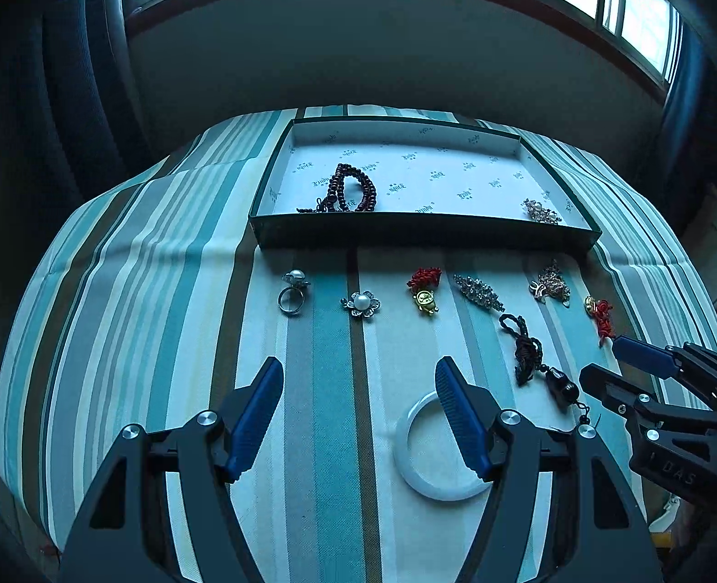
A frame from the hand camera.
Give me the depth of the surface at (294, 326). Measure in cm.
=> 18.3
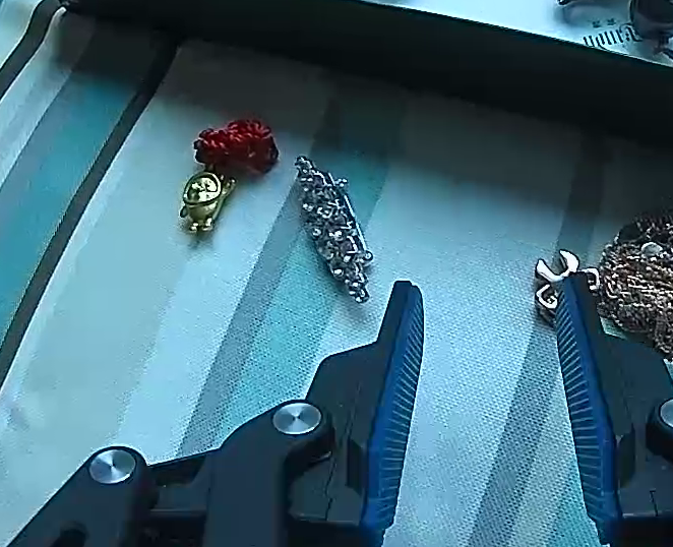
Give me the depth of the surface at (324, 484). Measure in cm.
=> 7.6
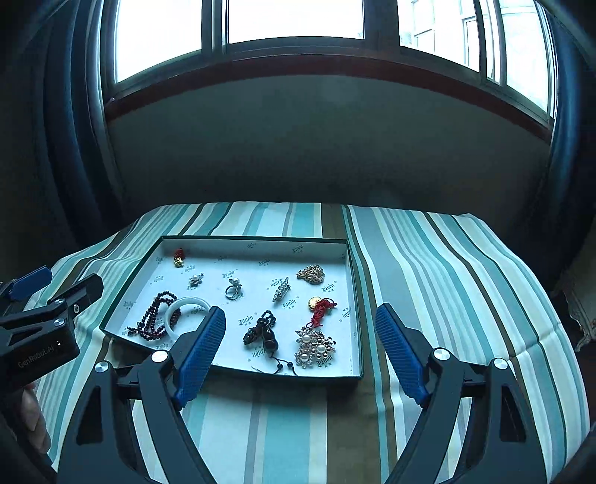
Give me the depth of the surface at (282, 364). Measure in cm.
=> 22.8
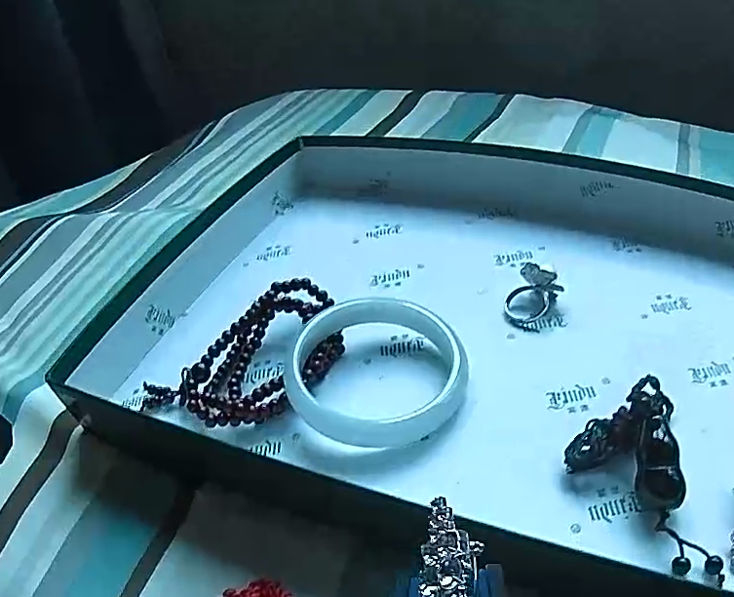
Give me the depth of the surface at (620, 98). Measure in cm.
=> 66.3
